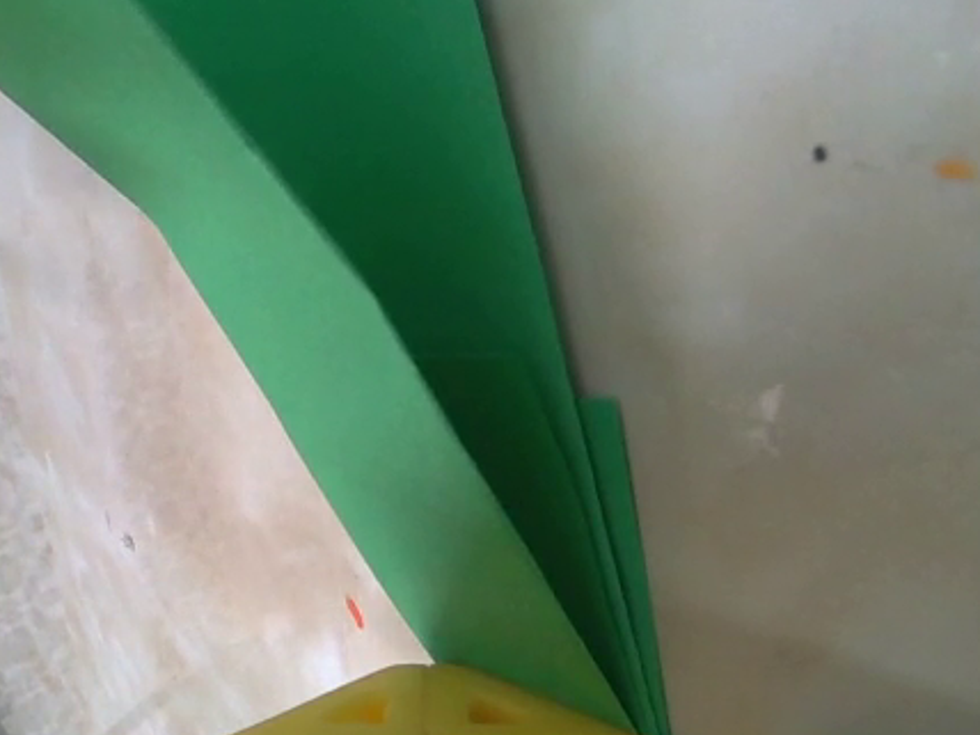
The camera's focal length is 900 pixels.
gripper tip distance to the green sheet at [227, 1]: 7 centimetres
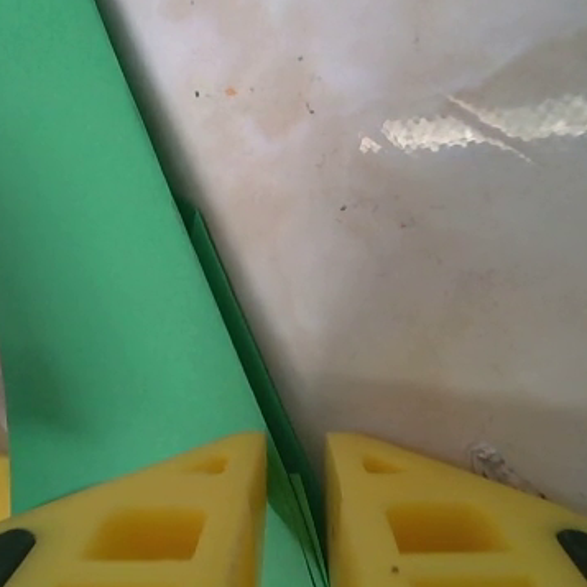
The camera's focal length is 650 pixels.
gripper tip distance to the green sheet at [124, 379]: 5 centimetres
